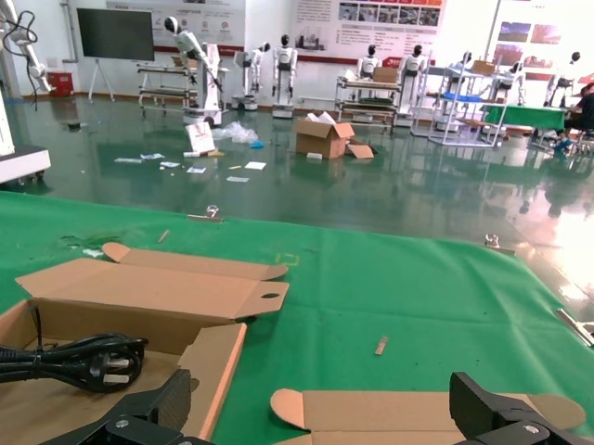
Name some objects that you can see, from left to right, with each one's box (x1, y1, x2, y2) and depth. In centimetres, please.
1. white humanoid robot: [0, 0, 52, 184], 267.0 cm
2. black power cable: [0, 307, 148, 393], 34.8 cm
3. open cardboard box: [0, 243, 289, 445], 41.2 cm
4. black display screen: [77, 8, 154, 61], 547.0 cm
5. white humanoid robot: [164, 17, 225, 127], 510.3 cm
6. clear plastic bag: [212, 121, 258, 144], 473.5 cm
7. white humanoid robot: [232, 43, 271, 110], 560.1 cm
8. open cardboard box: [271, 389, 586, 445], 34.9 cm
9. white humanoid robot: [273, 34, 298, 119], 534.1 cm
10. open cardboard box: [293, 119, 355, 159], 403.4 cm
11. white humanoid robot: [357, 44, 381, 80], 528.1 cm
12. white humanoid robot: [397, 44, 427, 126], 509.2 cm
13. white humanoid robot: [492, 61, 526, 106], 484.1 cm
14. white humanoid robot: [544, 52, 581, 108], 492.4 cm

